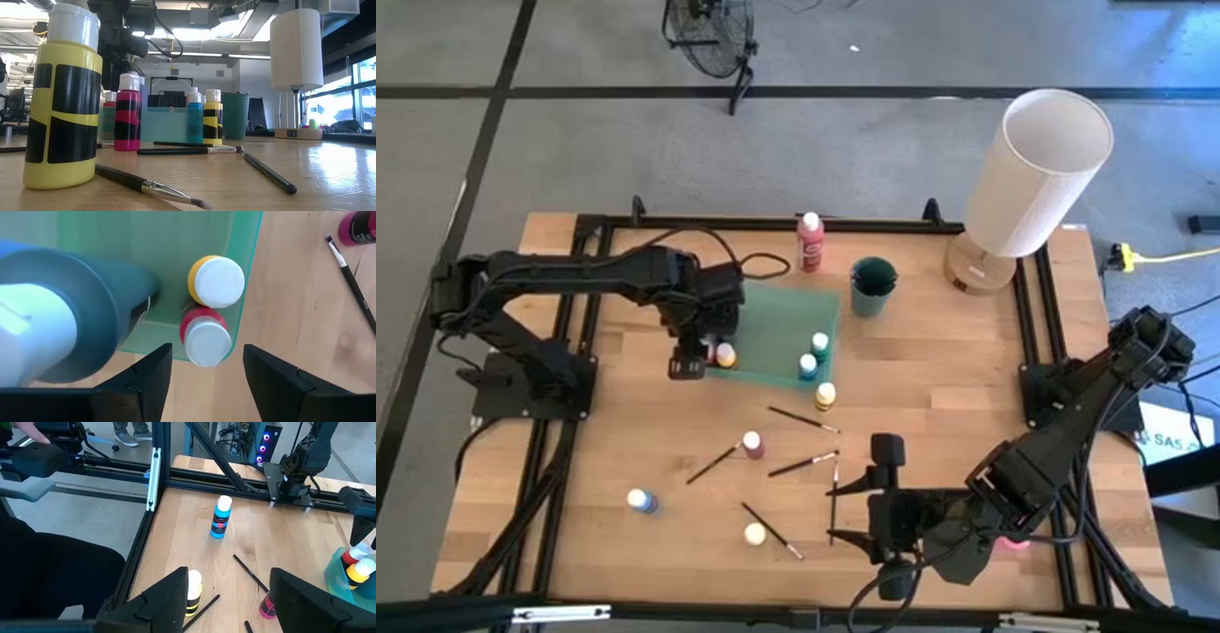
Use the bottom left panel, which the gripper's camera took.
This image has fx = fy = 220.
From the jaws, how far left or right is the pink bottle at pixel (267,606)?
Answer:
8.3 centimeters to the right
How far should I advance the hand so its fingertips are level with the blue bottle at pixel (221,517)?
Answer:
34.0 centimeters
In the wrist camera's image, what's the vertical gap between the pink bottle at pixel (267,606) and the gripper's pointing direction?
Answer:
17.6 centimeters down
